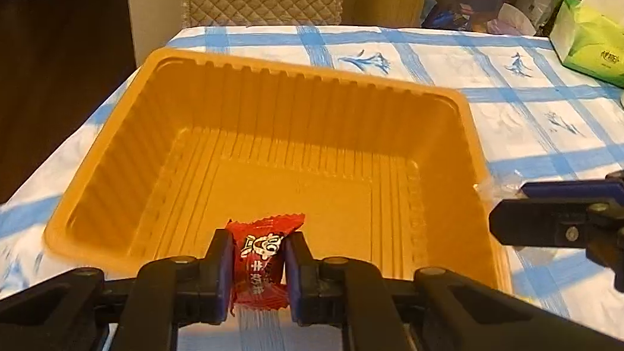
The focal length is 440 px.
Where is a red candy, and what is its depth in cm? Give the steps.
Position in the image: (263, 261)
Edges: (264, 217), (273, 310)
Span in the image = √((273 - 264)² + (310 - 217)²) = 93 px
Real span ≈ 3.2 cm
Distance from the camera = focal length · real span / span in the image = 440 · 3.2 / 93 = 15.1 cm
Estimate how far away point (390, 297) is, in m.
0.083
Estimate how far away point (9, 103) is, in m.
1.561
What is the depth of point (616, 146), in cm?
41.4
